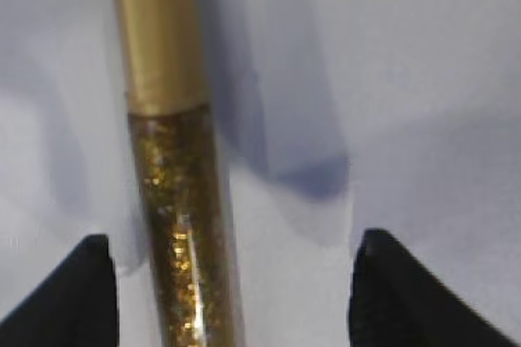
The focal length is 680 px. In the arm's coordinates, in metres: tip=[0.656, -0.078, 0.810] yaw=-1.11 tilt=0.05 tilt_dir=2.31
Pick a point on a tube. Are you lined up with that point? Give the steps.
Tube: at (175, 219)
Going straight down, the gripper lands at: (230, 251)
Gap right in the picture ≈ -0.009 m
Gap up in the picture ≈ 0.009 m
Picture right, in the arm's axes = (cos(yaw), sin(yaw)) = (cos(-1.11), sin(-1.11)) = (0.445, -0.896)
Picture up, in the arm's axes = (-sin(yaw), cos(yaw)) = (0.896, 0.445)
Move = gap right × picture right + gap up × picture up = -0.009 × (0.445, -0.896) + 0.009 × (0.896, 0.445) = (0.004, 0.012) m
Target = tip + move = (0.656, -0.078) + (0.004, 0.012) = (0.660, -0.066) m
Length of the move = √(0.004² + 0.012²) = 0.013 m
Lined up (within 0.02 m)? 0.013 < 0.02, so yes
